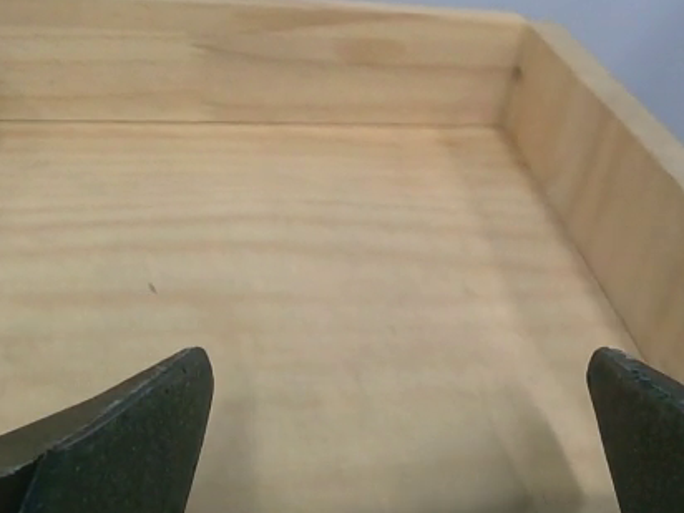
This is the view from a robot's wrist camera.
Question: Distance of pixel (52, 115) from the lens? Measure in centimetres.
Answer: 27.6

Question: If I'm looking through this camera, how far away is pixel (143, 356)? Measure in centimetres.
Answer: 17.7

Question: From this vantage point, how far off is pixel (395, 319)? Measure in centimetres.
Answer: 19.4

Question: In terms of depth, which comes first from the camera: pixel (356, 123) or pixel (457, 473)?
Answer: pixel (457, 473)

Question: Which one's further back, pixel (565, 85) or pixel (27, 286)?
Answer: pixel (565, 85)

